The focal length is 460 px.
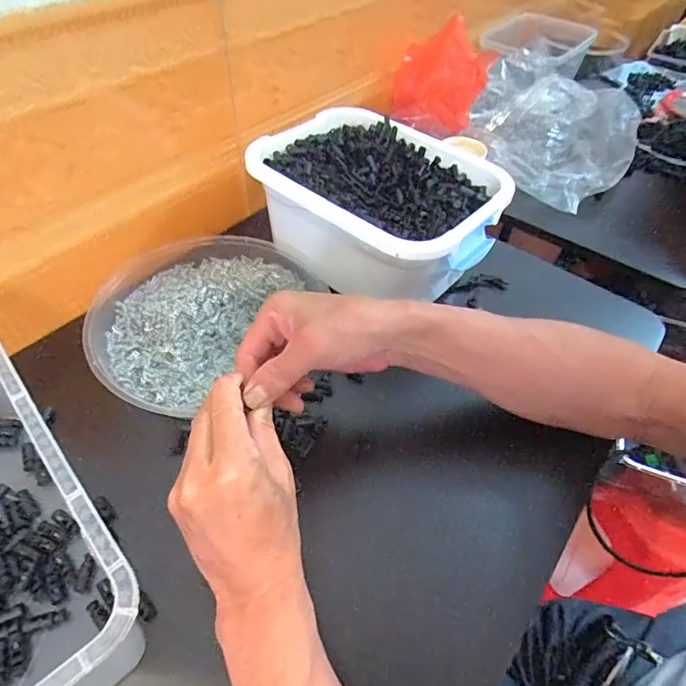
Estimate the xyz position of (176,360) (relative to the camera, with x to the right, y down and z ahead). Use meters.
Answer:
(-0.155, 0.016, 0.428)

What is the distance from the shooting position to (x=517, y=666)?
43.6cm

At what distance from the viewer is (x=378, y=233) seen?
16.27 inches

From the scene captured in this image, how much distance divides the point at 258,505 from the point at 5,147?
341 mm

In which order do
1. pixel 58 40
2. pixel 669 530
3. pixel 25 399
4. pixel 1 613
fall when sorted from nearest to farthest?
pixel 25 399 < pixel 1 613 < pixel 58 40 < pixel 669 530

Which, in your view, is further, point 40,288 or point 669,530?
point 669,530

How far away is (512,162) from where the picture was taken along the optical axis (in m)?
0.715

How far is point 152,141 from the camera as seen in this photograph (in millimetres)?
465

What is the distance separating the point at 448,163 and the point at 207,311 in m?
0.313

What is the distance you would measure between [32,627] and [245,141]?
19.79 inches

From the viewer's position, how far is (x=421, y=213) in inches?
19.35

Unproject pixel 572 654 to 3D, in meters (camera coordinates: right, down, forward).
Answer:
(0.219, 0.297, 0.433)

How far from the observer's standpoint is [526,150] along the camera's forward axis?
2.456ft

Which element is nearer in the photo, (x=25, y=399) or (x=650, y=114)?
(x=25, y=399)

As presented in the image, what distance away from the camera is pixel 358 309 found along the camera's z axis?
32.3cm

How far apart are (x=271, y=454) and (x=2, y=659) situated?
8.40 inches

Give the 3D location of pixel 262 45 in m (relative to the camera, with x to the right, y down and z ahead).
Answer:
(-0.100, -0.369, 0.581)

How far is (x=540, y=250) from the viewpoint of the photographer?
2.255 ft

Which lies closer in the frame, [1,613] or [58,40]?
[1,613]

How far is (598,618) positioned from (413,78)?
2.382 feet

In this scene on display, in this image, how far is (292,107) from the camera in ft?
1.962

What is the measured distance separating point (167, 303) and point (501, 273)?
38.5 centimetres

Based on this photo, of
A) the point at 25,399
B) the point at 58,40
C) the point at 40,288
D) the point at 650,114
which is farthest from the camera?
the point at 650,114
